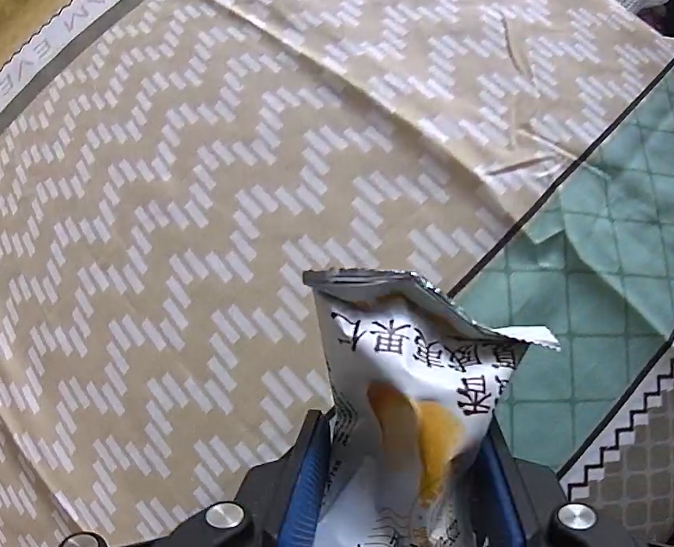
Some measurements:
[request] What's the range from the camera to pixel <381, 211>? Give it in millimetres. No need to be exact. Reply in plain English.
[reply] Pixel <381, 211> is at a depth of 208 mm.
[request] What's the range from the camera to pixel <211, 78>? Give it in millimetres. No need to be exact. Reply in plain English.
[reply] Pixel <211, 78> is at a depth of 242 mm.
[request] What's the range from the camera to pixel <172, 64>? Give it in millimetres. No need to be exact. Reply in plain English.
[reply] Pixel <172, 64> is at a depth of 249 mm.
